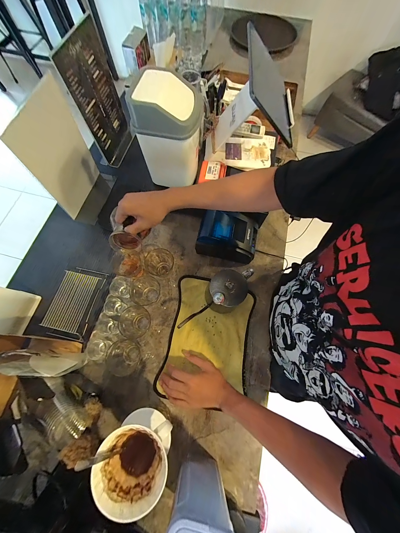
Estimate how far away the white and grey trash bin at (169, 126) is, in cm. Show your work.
Edge pixels: (164, 68), (164, 187)
Actual span: about 29.6 cm
Span in the image = 187 - 68 = 119 px
Focal length: about 190 px
Depth = focal length * actual span / span in the image = 190 * 29.6 / 119 = 47.3 cm
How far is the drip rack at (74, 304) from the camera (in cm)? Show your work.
Edge pixels: (92, 271), (63, 333)
Actual span: about 19.4 cm
Span in the image = sqrt((92 - 63)^2 + (333 - 271)^2) = 68 px
Depth = focal length * actual span / span in the image = 190 * 19.4 / 68 = 54.2 cm
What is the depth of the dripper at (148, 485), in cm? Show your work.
Edge pixels: (135, 410), (124, 524)
Actual span: about 20.1 cm
Span in the image = sqrt((135 - 124)^2 + (524 - 410)^2) = 115 px
Depth = focal length * actual span / span in the image = 190 * 20.1 / 115 = 33.2 cm
